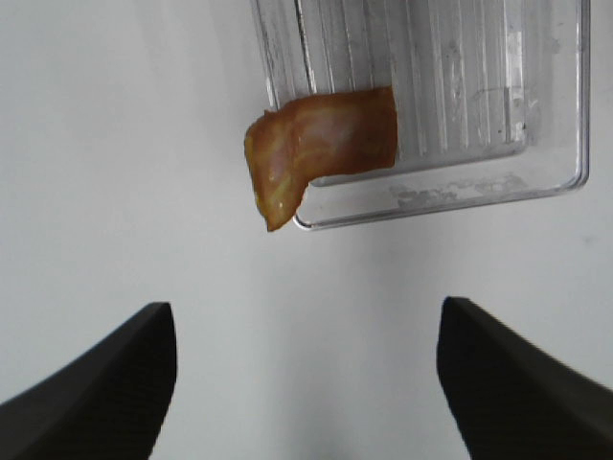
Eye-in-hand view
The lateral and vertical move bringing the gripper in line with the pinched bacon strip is 0.6 in right and 0.8 in up.
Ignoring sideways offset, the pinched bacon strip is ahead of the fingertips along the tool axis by 5.7 in.
